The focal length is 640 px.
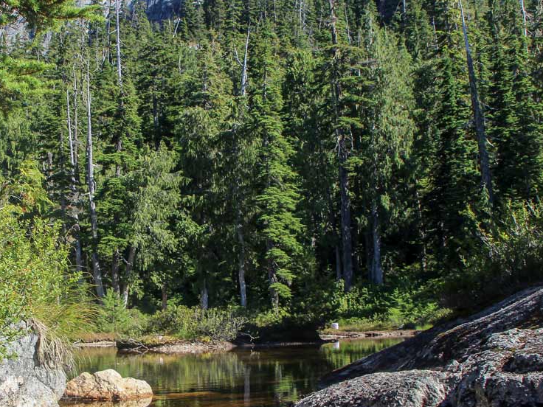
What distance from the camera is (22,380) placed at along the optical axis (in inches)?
458

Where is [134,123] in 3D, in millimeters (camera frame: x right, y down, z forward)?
(-10940, -6386, 51134)

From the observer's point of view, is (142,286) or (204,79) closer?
(142,286)

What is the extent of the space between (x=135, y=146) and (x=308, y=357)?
98.8 feet

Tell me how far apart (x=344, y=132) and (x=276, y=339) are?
15.2 m

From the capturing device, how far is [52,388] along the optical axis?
12529mm

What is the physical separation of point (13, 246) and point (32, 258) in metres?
0.45

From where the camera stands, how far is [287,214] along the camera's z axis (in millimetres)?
39748

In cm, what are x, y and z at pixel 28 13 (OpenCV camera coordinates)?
(-435, -340, 1141)

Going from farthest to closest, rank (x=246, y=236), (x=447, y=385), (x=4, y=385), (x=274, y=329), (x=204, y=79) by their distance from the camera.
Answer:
(x=204, y=79), (x=246, y=236), (x=274, y=329), (x=4, y=385), (x=447, y=385)

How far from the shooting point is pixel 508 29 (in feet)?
233

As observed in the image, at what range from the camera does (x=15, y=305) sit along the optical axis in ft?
34.7

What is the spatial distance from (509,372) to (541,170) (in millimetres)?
37495

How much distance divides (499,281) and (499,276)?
339mm

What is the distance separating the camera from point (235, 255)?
135 ft

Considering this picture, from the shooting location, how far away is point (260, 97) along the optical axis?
134 ft

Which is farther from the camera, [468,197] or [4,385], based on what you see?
[468,197]

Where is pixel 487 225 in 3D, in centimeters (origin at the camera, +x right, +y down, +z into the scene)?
(1070, 118, 3355)

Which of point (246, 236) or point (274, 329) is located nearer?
point (274, 329)

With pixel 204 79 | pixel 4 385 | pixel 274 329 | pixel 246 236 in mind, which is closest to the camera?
pixel 4 385

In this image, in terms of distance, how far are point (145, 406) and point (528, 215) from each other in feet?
33.1

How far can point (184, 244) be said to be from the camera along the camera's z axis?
1667 inches

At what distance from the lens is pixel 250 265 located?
138 feet
